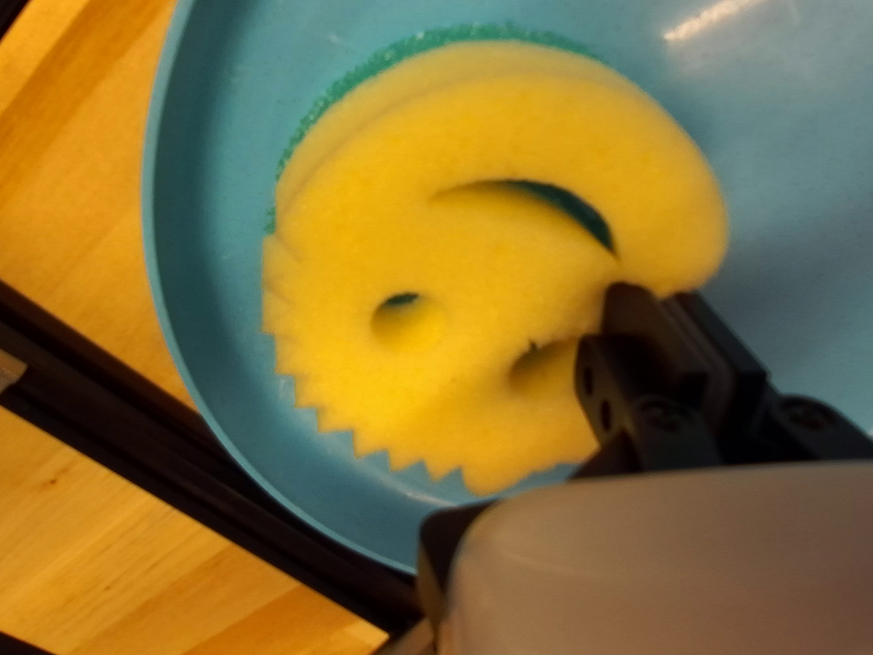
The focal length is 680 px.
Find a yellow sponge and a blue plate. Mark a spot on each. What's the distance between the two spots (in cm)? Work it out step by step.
Yellow sponge: pixel (439, 275), depth ≈ 14.6 cm
Blue plate: pixel (828, 92), depth ≈ 15.4 cm
Offset in the image plane ≈ 9.9 cm
Depth offset = 15.4 - 14.6 = 0.8 cm
Straight-line distance = √(offset in the image plane² + depth offset²) = √(9.9² + 0.8²) = 9.9 cm
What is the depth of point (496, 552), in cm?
7.2
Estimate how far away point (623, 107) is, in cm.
12.5
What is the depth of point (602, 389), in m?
0.13
